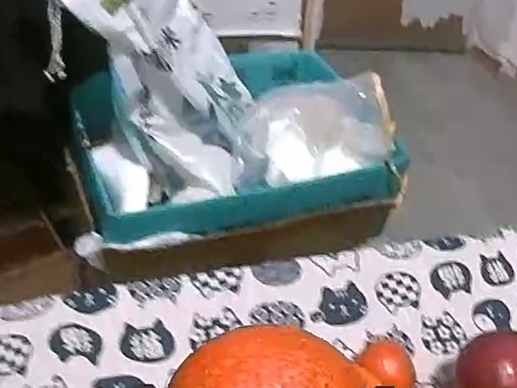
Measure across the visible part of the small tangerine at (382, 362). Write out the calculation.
Actual size: about 4.1 cm
Endpoints: (359, 354), (416, 375)
Size in the image = sqrt((416 - 359)^2 + (375 - 354)^2) = 61 px
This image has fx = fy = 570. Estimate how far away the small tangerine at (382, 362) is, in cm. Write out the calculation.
Distance = focal length * actual size / size in the image = 570 * 4.1 / 61 = 38.3 cm
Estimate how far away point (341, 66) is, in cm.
165.0
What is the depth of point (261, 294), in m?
0.422
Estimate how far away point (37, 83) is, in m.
0.563
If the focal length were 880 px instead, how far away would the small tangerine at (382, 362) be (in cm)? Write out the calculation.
Distance = focal length * actual size / size in the image = 880 * 4.1 / 61 = 59.1 cm
